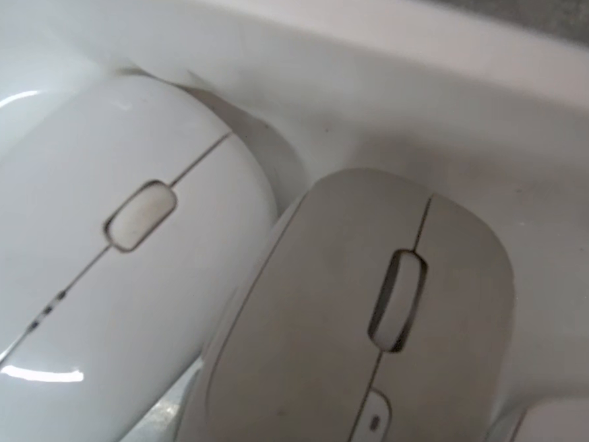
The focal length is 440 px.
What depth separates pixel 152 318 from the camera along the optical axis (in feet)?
0.319

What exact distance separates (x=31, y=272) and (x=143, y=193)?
2.7cm

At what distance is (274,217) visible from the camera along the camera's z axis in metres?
0.103

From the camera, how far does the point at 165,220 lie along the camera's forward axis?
0.095 metres

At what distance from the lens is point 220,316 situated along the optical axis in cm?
9.8

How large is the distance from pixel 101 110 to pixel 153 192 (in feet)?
0.062

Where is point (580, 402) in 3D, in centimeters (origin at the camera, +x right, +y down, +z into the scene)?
(7.1, 4.2, 10.1)

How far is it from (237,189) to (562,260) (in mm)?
87

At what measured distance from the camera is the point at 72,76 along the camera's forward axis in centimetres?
10.9

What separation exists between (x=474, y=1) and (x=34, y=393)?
0.132 m

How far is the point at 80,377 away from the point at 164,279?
0.027 m

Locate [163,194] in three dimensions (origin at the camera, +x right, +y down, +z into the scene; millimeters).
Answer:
(-26, -5, 95)

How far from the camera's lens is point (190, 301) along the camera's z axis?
0.097 metres

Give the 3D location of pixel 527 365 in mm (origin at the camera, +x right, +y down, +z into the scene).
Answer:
(66, 38, 116)

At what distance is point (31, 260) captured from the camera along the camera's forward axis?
9.6cm

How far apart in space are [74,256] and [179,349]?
28mm

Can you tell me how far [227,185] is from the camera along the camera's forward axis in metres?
0.097

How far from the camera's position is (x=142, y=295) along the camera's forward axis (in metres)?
0.096
